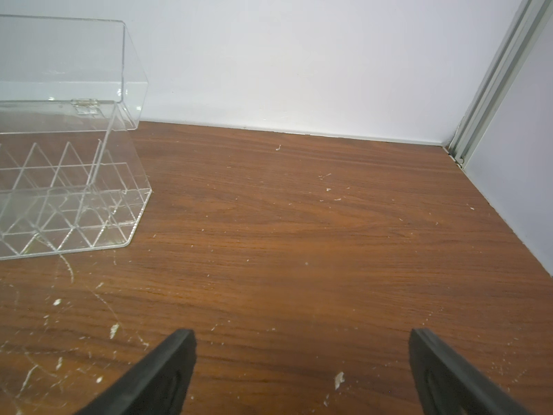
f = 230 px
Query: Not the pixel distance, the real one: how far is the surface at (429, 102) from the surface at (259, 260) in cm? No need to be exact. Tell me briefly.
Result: 40cm
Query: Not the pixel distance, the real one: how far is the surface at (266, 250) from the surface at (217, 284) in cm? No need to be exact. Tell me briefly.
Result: 6cm
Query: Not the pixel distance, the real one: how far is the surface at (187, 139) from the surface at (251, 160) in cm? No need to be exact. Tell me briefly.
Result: 14cm
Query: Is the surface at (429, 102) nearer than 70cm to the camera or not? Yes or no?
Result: Yes.
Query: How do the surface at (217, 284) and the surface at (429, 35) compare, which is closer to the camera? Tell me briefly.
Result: The surface at (217, 284) is closer.
